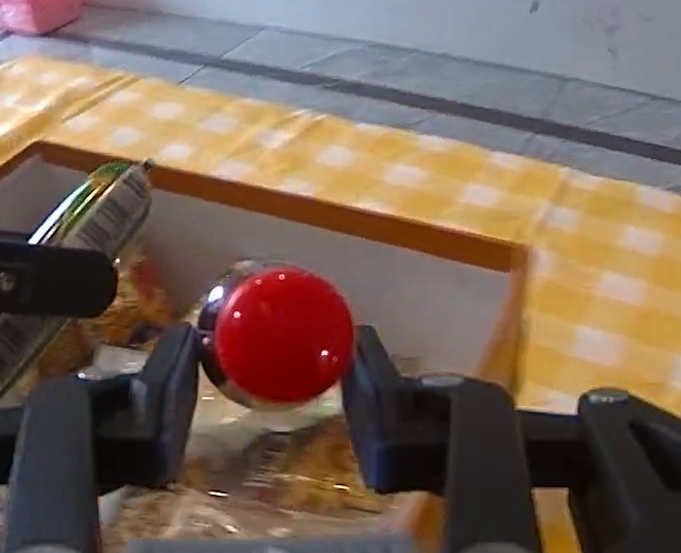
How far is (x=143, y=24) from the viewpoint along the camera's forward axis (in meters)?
1.928

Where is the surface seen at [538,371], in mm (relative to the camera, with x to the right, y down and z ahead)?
(111, 55, 422)

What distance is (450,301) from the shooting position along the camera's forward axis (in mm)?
357

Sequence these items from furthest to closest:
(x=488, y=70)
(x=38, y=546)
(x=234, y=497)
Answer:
(x=488, y=70) → (x=234, y=497) → (x=38, y=546)

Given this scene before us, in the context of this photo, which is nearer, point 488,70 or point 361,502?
point 361,502

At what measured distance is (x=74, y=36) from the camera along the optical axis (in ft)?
6.289

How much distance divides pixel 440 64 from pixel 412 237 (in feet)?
4.509

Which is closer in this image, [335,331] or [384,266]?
[335,331]

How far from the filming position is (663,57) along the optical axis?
1.407m

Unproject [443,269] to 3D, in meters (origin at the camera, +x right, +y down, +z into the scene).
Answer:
(0.047, -0.003, 0.350)

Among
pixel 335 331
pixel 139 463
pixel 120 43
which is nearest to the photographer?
pixel 139 463

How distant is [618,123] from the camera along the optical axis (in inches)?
55.21

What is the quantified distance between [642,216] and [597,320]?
11.7 cm

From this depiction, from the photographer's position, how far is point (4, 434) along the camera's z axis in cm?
9.4

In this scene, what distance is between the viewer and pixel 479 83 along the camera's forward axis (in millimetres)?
1555

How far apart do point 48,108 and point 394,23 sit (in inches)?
44.53

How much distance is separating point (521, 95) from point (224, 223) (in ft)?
4.048

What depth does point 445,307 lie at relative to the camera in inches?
14.20

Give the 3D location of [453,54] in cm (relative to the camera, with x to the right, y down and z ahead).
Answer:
(25.5, -48.1, 163.9)

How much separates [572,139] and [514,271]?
1.142 meters

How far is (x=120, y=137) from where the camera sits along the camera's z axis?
648 millimetres

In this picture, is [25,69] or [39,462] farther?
[25,69]

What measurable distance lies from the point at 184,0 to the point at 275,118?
1421 mm
